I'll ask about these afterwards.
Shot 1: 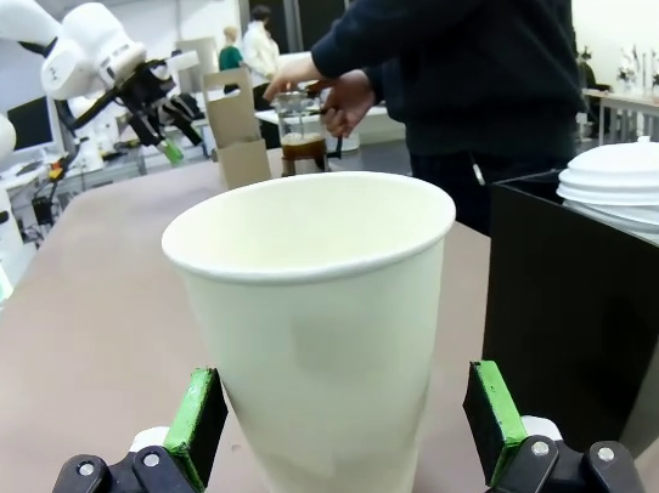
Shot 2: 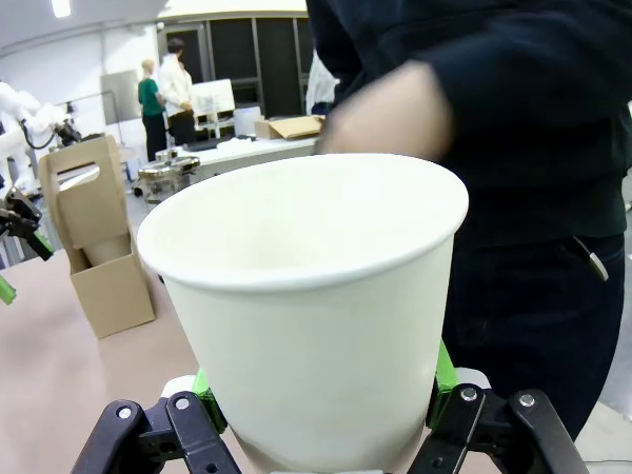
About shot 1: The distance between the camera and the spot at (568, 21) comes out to 54.9 cm.
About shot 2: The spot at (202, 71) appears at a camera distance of 585.6 cm.
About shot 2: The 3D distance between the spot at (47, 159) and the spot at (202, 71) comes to 631.0 cm.
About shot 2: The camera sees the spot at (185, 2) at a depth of 513.4 cm.
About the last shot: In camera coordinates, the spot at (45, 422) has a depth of 27.4 cm.
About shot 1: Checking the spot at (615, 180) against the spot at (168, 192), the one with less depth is the spot at (615, 180).
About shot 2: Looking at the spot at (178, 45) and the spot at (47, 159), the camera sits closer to the spot at (47, 159).
